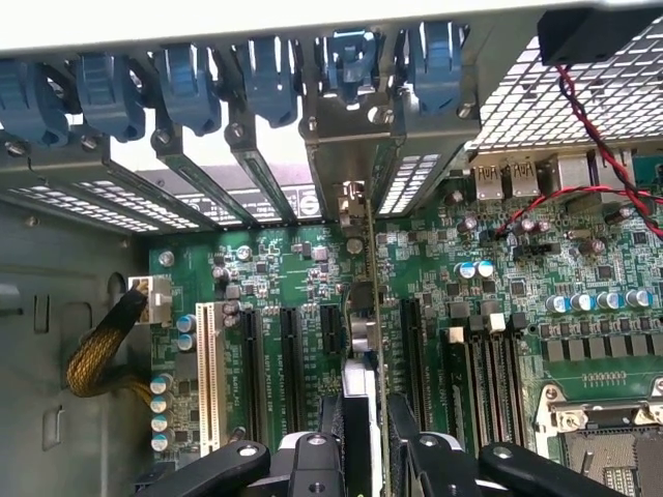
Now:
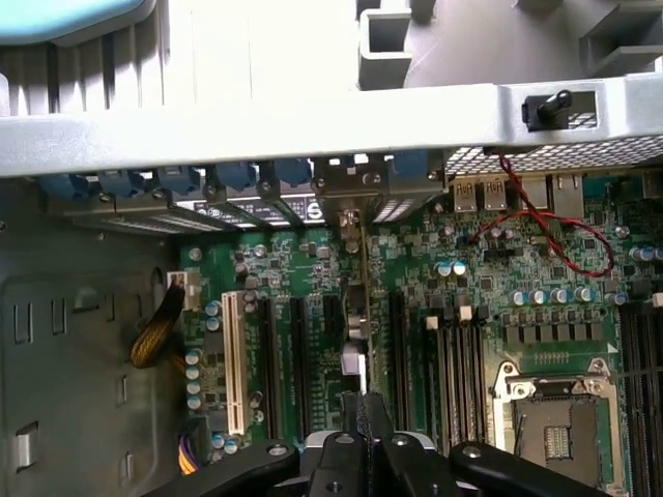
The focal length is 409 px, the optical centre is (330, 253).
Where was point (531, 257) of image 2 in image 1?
[571, 255]
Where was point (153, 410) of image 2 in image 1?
[104, 454]
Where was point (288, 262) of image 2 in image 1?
[278, 266]
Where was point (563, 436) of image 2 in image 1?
[627, 480]
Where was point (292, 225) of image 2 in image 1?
[283, 220]
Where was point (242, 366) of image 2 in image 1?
[221, 394]
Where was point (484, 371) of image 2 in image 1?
[522, 396]
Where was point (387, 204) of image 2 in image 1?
[399, 171]
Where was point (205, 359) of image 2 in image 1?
[176, 387]
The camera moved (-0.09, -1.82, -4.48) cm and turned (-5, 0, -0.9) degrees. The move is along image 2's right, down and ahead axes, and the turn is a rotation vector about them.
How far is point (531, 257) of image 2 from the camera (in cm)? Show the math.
Match in image 1: (571, 255)
Lens distortion: small
With the camera's turn undone = (571, 255) rotated by (5, 0, 0.9) degrees = (572, 223)
Shift in x = 572 - 531 = 41 px
Pixels from centre = 572 - 330 = 242 px
Depth = (focal length · move right - pixels from centre · move ahead) / shift = (409 · (-0.09) - 242 · (-4.48)) / 41 = (-36.81 - (-1084.16)) / 41 = 1047.35 / 41 = 25.5 cm
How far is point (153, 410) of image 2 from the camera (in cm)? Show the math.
Match in image 1: (104, 454)
Lens distortion: small
With the camera's turn undone = (104, 454) rotated by (5, 0, 0.9) degrees = (110, 408)
Shift in x = 110 - 153 = -43 px
Pixels from centre = 110 - 330 = -220 px
Depth = (focal length · move right - pixels from centre · move ahead) / shift = (409 · (-0.09) - (-220) · (-4.48)) / (-43) = (-36.81 - 985.6) / (-43) = -1022.41 / (-43) = 23.8 cm
